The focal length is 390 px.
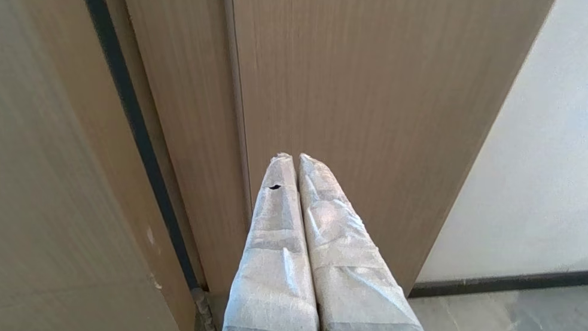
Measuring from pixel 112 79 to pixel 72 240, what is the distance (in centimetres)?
11.6

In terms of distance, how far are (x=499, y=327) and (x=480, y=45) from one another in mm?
717

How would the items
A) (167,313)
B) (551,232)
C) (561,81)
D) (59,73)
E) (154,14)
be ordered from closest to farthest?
(59,73)
(154,14)
(167,313)
(561,81)
(551,232)

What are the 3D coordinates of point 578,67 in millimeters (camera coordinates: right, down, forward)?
(325, -111, 481)

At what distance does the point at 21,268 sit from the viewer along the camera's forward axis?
27.4 centimetres

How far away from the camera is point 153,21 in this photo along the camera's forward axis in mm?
231

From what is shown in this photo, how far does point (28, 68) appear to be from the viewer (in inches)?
6.89

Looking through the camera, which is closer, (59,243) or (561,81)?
(59,243)

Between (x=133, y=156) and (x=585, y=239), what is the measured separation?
829 millimetres

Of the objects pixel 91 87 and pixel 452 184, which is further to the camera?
pixel 452 184

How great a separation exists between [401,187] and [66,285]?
0.289 m

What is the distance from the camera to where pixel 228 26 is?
23.2 cm

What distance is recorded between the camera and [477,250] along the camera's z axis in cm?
74.5

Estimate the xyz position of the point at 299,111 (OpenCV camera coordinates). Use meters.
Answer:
(0.003, -0.037, 0.273)

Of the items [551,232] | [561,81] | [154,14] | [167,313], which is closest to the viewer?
[154,14]

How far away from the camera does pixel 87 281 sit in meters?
0.293

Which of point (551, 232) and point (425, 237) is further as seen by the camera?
point (551, 232)

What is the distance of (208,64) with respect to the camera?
0.252m

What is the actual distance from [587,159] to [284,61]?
0.556 m

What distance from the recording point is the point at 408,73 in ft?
0.863

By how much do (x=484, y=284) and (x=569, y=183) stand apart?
30.6 cm

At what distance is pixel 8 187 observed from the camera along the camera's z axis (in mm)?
221

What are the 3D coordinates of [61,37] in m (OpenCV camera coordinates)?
(-0.115, -0.063, 0.185)
